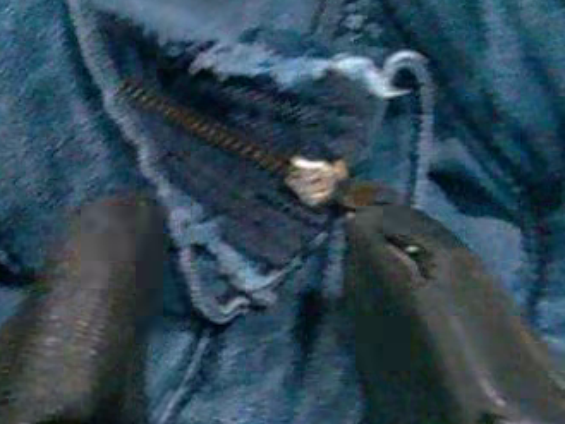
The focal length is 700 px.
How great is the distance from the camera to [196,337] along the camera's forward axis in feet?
0.369

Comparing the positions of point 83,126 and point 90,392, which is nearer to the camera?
point 90,392

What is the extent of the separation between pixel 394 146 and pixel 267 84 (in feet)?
0.093

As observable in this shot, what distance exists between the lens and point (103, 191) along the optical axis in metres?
0.113

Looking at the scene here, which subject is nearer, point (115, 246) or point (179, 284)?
point (115, 246)

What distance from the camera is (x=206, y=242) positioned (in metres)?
0.113

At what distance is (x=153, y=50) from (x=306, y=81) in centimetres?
2.8

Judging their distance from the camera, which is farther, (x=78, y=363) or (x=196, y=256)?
(x=196, y=256)

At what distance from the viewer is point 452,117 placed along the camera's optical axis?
0.136 metres

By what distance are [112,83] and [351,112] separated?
3.8 centimetres

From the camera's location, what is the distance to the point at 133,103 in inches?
4.55

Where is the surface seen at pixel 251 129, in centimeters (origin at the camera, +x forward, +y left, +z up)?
(11.4, 0.5, 1.3)

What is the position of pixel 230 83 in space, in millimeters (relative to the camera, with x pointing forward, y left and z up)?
(114, 9, 21)

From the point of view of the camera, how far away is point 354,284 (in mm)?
96

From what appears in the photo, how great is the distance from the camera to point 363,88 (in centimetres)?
10.7

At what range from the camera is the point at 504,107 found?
0.133 m

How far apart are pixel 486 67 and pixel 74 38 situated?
7.4cm

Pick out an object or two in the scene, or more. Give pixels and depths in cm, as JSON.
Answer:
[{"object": "zipper fly", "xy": [303, 181], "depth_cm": 11.2}]
